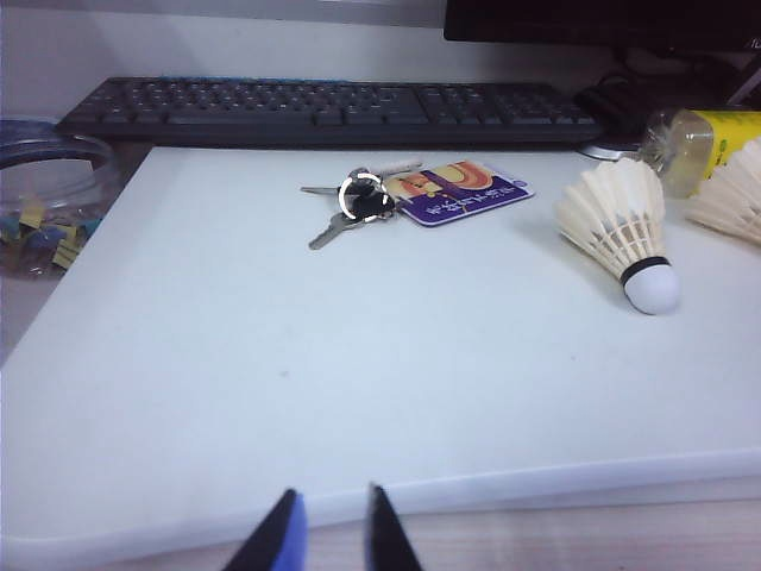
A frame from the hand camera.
1. If the purple card at pixel x=447, y=193 were pushed straight away from the bottle at pixel x=685, y=142, which way would it move from the camera's view, left or right?
Left
2. Seen from in front of a backlit sign showing this photo, does the bottle at pixel x=685, y=142 appear to the right or left of the purple card at pixel x=447, y=193?
Right
